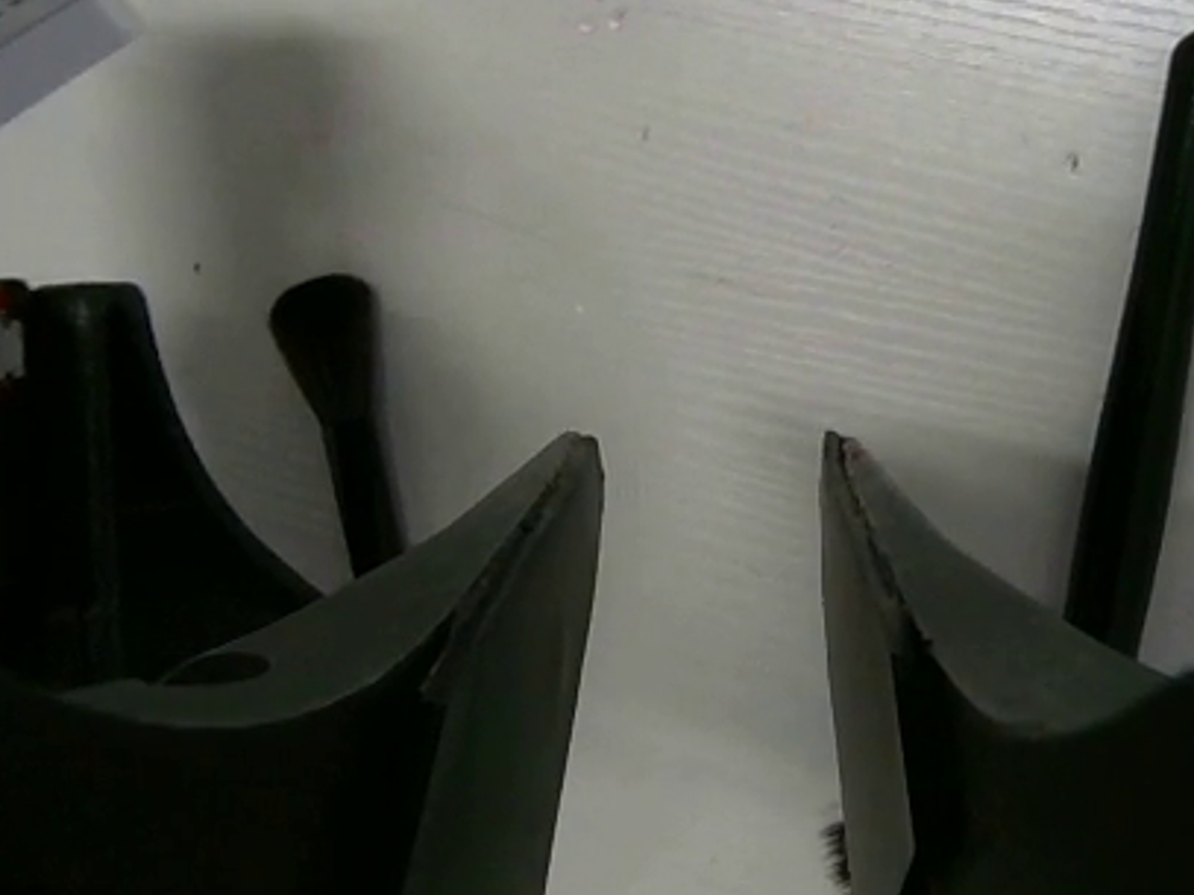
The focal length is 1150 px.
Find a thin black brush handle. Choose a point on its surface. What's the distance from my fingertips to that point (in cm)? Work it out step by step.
Where the fingertips would meet: pixel (708, 465), depth ~ 14.9 cm
Thin black brush handle: pixel (1139, 429), depth ~ 19.8 cm
Forward = object depth - fingertip depth = 19.8 - 14.9 = 4.9 cm
Right of the fingertips ~ 7.2 cm
Down from the fingertips ~ -0.1 cm
Distance = sqrt(forward**2 + right**2 + down**2) = sqrt(4.9**2 + 7.2**2 + (-0.1)**2) = 8.7 cm
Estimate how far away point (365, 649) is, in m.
0.080
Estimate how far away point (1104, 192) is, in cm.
20.1
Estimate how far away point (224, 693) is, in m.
0.069
